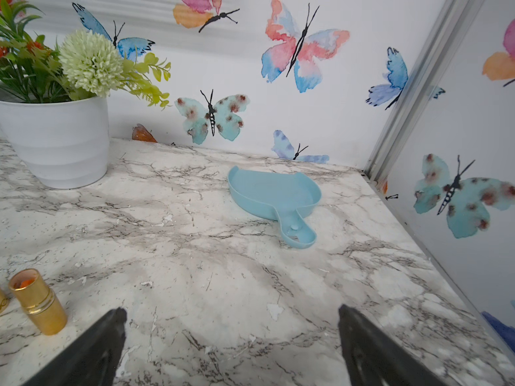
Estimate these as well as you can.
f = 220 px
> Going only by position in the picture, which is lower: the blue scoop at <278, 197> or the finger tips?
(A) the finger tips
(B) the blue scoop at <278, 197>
(A) the finger tips
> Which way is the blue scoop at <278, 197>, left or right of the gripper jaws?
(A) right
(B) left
(A) right
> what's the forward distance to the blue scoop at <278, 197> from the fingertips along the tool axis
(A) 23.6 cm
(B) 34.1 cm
(A) 23.6 cm
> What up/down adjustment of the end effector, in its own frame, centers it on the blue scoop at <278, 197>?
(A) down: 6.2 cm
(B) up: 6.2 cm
(A) down: 6.2 cm
